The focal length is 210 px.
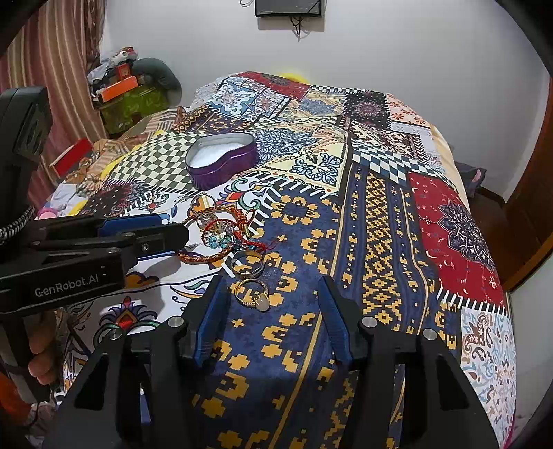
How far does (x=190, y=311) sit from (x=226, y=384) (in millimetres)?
35

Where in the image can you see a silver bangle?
[247, 264]

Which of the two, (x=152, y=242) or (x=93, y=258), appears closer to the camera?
(x=93, y=258)

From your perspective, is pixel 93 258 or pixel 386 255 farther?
pixel 386 255

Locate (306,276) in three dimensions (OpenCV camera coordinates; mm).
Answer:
(24, 30, 132)

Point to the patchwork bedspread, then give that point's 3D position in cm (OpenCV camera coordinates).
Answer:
[380, 225], at (10.3, -0.3, 17.9)

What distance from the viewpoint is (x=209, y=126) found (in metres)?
0.465

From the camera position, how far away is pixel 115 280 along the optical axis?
0.242ft

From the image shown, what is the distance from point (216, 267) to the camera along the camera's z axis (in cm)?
14.0

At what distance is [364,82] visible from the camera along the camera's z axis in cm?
102.5

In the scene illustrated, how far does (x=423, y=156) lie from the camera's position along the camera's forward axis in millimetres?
393

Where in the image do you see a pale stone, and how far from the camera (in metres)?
(262, 303), 0.117 metres

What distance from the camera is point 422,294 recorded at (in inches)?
4.39

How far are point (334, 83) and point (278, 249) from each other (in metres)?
1.412

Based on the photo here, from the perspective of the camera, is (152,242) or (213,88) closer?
(152,242)

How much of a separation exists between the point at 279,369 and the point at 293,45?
151.7 cm

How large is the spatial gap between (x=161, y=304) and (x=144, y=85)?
1746 millimetres

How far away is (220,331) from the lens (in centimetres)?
9.9

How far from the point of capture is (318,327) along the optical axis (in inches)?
3.92

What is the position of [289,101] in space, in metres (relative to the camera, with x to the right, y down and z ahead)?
(0.061, -0.393, 0.579)
